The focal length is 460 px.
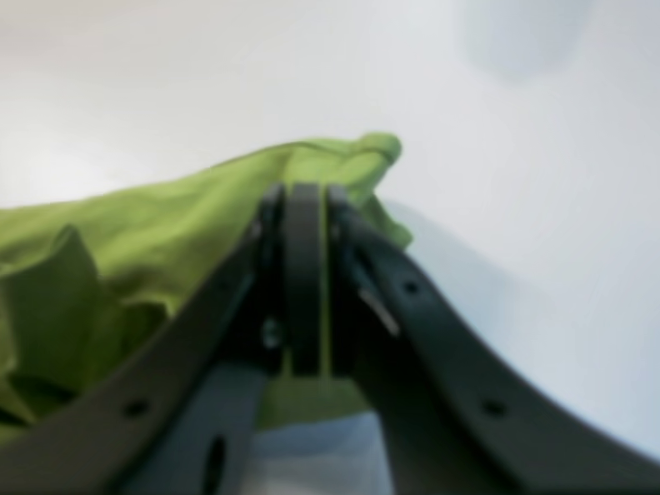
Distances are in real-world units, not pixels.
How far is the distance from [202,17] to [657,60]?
25.0 cm

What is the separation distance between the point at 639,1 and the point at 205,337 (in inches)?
12.51

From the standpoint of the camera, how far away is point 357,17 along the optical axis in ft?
0.859

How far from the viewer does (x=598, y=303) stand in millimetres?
196

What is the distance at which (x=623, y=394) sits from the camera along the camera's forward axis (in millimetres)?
182

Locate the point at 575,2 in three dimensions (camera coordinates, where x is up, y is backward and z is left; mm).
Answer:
(140, -266, -140)

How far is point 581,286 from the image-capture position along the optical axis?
19.9 centimetres

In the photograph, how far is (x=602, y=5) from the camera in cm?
26.6

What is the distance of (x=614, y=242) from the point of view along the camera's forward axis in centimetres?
20.6

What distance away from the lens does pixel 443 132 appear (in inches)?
9.04

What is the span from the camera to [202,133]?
0.754 feet

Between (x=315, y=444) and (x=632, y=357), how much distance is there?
0.133m

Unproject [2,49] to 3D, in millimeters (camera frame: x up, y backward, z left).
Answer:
(112, -254, 186)

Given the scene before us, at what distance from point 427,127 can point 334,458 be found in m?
0.159

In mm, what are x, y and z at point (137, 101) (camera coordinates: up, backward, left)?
(77, -238, 102)

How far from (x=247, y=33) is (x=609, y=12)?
0.205 m

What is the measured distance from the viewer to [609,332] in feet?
0.627

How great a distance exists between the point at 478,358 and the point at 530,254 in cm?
15.4
